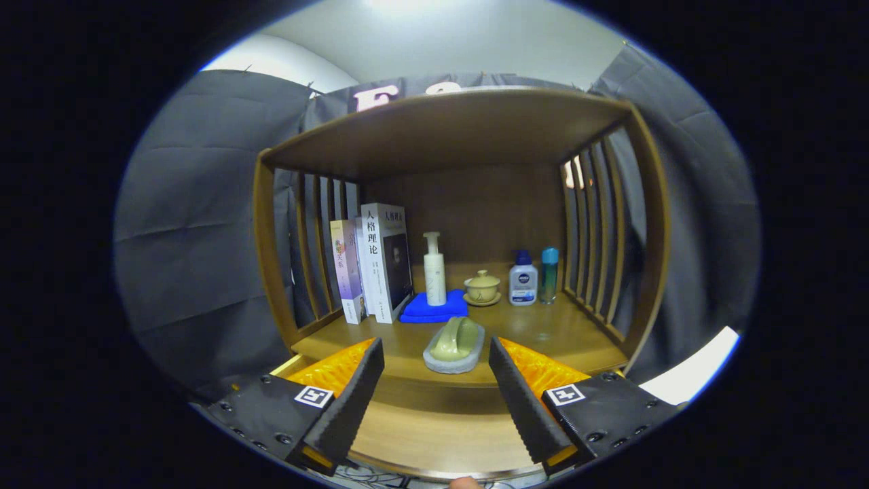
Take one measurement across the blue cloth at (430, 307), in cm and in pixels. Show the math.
Physical size ≈ 13.2 cm
Edge pixels: (403, 310), (466, 304)
Size in pixels = √((466 - 403)² + (310 - 304)²) = 63 px
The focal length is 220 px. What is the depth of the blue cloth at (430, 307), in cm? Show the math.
Distance from the camera = focal length · physical size / size in pixels = 220 · 13.2 / 63 = 46.1 cm
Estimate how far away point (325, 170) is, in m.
0.41
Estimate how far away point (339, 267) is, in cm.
40.9
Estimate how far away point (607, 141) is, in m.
0.23
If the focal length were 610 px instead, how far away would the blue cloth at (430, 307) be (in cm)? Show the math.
Distance from the camera = focal length · physical size / size in pixels = 610 · 13.2 / 63 = 127.8 cm
